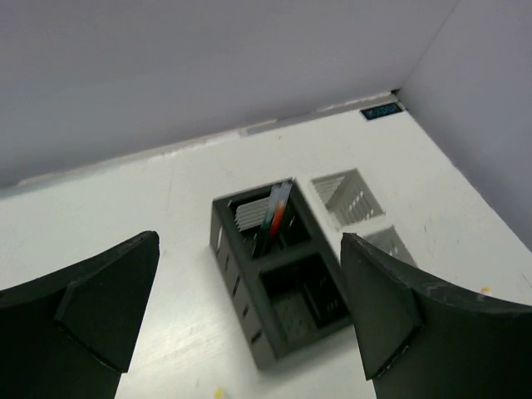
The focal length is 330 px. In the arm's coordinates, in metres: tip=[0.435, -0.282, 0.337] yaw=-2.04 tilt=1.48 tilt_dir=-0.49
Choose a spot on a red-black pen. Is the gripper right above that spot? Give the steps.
Red-black pen: at (277, 212)
Going straight down, the gripper lands at: (210, 354)
Offset right in the picture ~ 0.062 m
Offset up in the picture ~ 0.145 m
Picture right, in the arm's axes = (cos(yaw), sin(yaw)) = (cos(-2.04), sin(-2.04)) = (-0.452, -0.892)
Picture up, in the arm's axes = (-sin(yaw), cos(yaw)) = (0.892, -0.452)
Move = offset right * picture right + offset up * picture up = 0.062 * (-0.452, -0.892) + 0.145 * (0.892, -0.452) = (0.101, -0.121) m
Target = tip + move = (0.435, -0.282) + (0.101, -0.121) = (0.536, -0.403) m
Distance to move = sqrt(0.101**2 + (-0.121)**2) = 0.158 m
Lined up (within 0.02 m)? 0.158 >= 0.02, so no
